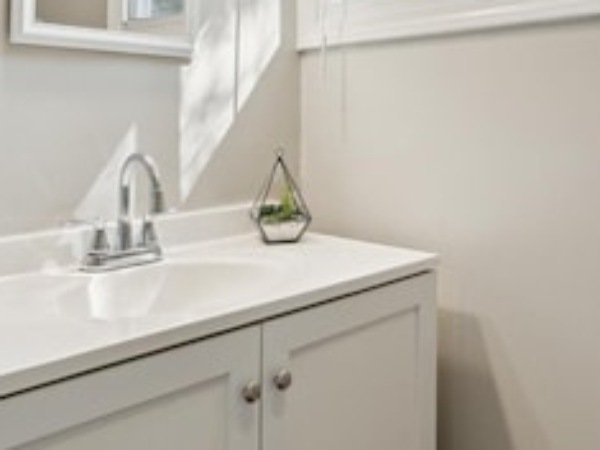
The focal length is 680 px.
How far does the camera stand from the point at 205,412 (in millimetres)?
979

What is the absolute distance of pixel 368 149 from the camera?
1.56 metres

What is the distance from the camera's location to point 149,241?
1381mm

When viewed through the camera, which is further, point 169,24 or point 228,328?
point 169,24

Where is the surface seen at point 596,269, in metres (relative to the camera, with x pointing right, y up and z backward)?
(0.53, -0.07, -1.22)

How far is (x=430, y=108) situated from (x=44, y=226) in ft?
2.64

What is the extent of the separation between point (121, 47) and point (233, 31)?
30cm

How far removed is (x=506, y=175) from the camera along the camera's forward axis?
1318 mm

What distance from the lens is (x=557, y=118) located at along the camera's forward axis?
4.03 ft

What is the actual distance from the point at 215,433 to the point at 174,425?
0.24ft

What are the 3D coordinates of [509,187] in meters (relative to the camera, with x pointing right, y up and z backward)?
(0.41, 0.08, -1.32)

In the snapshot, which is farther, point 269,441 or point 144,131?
point 144,131

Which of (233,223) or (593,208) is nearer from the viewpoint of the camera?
(593,208)

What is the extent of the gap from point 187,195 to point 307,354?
553 mm

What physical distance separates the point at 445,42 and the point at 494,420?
2.53 feet

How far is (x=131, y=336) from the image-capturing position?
0.88 m

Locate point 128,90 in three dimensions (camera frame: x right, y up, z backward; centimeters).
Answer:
(-35, 28, -138)

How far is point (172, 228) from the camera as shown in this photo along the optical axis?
149cm

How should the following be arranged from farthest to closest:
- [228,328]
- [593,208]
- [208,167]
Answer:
[208,167] → [593,208] → [228,328]

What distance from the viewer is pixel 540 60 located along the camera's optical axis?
4.07 feet

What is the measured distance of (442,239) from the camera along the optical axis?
1.44 metres

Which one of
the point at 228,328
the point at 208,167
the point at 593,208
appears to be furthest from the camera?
the point at 208,167

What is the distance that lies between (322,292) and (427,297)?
299mm
